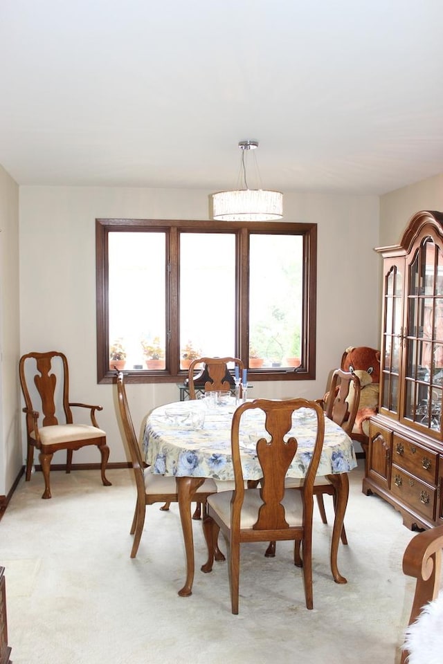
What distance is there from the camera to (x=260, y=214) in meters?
3.59

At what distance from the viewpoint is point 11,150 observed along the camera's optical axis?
12.7 feet

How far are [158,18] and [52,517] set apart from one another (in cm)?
329

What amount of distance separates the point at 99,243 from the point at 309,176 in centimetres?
189

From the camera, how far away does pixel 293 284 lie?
5.66 metres

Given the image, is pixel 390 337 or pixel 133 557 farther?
pixel 390 337

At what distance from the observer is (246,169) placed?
4516mm

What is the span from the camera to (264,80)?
261 centimetres

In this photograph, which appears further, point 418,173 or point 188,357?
point 188,357

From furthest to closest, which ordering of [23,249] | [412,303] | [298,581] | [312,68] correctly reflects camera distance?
1. [23,249]
2. [412,303]
3. [298,581]
4. [312,68]

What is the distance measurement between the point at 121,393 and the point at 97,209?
94.9 inches

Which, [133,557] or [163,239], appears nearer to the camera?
[133,557]

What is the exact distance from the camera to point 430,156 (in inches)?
157

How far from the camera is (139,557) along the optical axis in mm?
3527

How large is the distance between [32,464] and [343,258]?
10.9 ft

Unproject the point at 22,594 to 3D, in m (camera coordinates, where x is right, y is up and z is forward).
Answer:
(-1.01, -1.33, 3.08)

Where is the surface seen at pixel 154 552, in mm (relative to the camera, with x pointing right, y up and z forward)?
(-398, -1305, 3582)

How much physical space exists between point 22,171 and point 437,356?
3.23 metres

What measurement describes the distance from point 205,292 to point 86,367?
49.4 inches

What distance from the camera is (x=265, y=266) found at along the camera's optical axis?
5609mm

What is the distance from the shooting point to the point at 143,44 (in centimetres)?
224

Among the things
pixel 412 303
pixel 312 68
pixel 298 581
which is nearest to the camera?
pixel 312 68

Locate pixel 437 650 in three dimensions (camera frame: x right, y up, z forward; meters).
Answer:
(0.56, -0.83, 1.58)
